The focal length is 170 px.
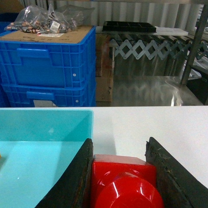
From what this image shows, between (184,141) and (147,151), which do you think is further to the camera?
(184,141)

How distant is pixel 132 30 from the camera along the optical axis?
4.981 ft

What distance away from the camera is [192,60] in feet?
4.18

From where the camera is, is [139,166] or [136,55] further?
[136,55]

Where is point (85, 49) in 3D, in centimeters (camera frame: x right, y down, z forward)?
(-6.8, -19.7, 63.0)

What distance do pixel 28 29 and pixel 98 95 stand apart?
539 mm

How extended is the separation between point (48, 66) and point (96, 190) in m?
0.58

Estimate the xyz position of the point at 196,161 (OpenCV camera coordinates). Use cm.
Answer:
(23.4, 14.6, 43.6)

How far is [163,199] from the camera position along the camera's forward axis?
0.245ft

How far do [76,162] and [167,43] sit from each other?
1.58m

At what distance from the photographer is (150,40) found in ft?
4.76

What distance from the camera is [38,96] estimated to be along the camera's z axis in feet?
2.10

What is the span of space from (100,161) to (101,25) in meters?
2.08

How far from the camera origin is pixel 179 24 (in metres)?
1.97

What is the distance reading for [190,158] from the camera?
1.458ft

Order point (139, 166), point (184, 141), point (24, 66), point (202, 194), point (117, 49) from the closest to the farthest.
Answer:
point (202, 194)
point (139, 166)
point (184, 141)
point (24, 66)
point (117, 49)

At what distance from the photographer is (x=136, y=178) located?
0.235ft
